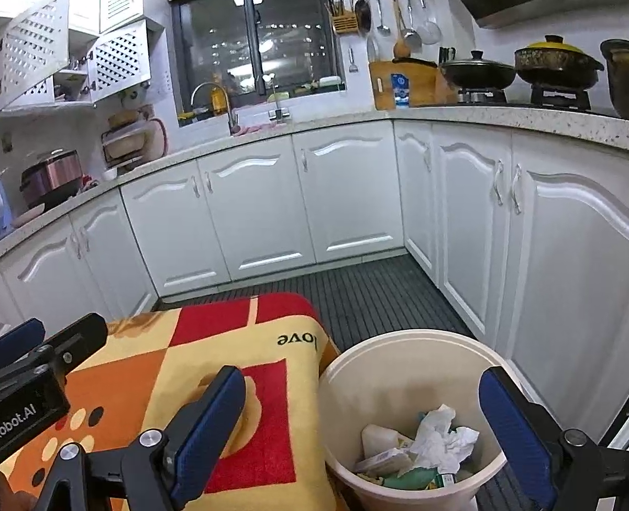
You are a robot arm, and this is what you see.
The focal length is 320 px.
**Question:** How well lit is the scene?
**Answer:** Bright and evenly lit.

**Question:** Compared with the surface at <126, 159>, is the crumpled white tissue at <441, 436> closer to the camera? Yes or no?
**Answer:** yes

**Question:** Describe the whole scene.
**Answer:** White cabinets with arched panels curve around a kitchen under a pale speckled countertop, which holds pots, a stove and a sink tap below a window. In front are a red, yellow and orange patterned cloth and a cream bin with some rubbish inside. Black gripper parts with blue pads reach in from the left and right edges.

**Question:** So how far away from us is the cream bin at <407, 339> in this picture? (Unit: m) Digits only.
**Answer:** 0.5

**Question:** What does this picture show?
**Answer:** It shows a kitchen with white cabinets, seen past black and blue gripper jaws, with an open bin of rubbish and a colourful patterned cloth in the foreground.

